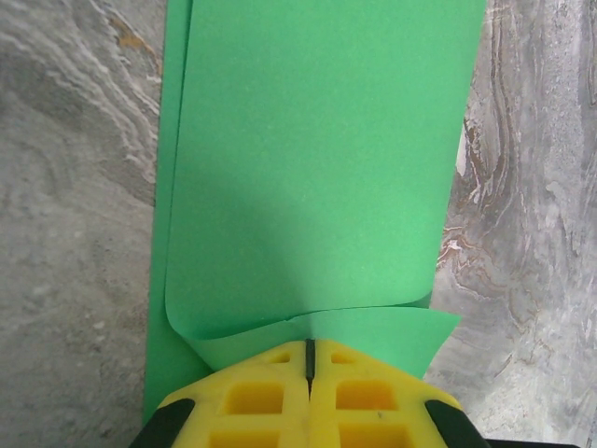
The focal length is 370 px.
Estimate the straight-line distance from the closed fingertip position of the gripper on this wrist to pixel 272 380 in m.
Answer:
0.024

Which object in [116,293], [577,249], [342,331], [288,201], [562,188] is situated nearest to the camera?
[116,293]

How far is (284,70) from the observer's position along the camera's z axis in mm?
75

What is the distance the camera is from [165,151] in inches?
2.46

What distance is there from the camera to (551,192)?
207 millimetres

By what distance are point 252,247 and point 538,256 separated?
0.202 m

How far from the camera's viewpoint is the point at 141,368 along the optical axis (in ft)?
0.219

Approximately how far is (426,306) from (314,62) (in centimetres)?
9.3

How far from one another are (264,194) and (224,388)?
39mm

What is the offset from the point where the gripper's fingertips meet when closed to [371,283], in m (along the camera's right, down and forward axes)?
(0.019, -0.018, 0.014)

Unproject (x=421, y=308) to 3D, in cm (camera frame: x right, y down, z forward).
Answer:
(4.1, 2.9, 12.7)

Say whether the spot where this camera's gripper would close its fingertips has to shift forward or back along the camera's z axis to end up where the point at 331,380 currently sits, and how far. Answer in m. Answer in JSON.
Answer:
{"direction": "back", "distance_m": 0.023}

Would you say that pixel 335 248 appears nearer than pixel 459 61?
Yes

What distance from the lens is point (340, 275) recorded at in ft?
0.320

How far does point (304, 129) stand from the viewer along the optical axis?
0.266ft

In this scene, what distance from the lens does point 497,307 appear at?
7.23 inches

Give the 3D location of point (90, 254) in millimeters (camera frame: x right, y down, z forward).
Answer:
(-34, 5, 58)

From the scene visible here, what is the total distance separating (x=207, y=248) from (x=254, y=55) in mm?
38

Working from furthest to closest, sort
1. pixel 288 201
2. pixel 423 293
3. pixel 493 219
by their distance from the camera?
pixel 493 219 → pixel 423 293 → pixel 288 201

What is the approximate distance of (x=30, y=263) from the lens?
5.3 centimetres

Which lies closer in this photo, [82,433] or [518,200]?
[82,433]

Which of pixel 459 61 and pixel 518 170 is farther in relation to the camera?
pixel 518 170

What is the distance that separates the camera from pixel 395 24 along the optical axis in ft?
0.304

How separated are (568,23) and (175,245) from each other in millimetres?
212

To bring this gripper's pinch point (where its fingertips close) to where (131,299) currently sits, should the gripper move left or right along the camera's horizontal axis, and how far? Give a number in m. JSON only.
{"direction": "left", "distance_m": 0.031}

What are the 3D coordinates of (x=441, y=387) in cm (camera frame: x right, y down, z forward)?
(6.0, 7.0, 15.6)
